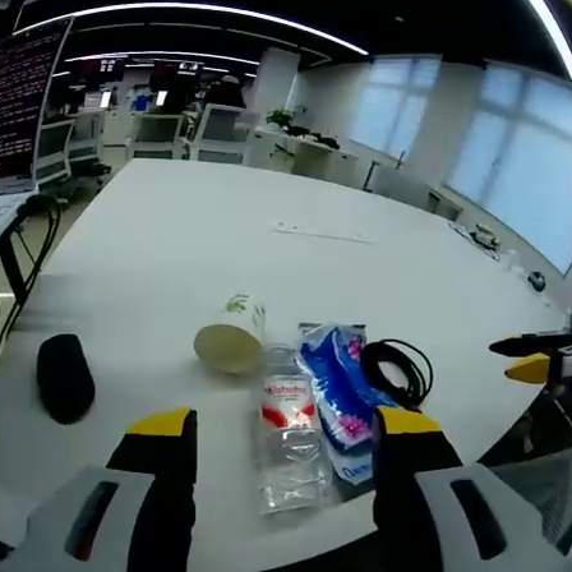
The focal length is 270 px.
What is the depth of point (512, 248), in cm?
181.6
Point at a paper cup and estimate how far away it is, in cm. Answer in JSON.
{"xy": [227, 344], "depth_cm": 26.0}
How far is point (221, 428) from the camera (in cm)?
23.0
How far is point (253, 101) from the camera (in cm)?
492.6
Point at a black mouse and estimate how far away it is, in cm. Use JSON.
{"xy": [63, 372], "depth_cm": 19.2}
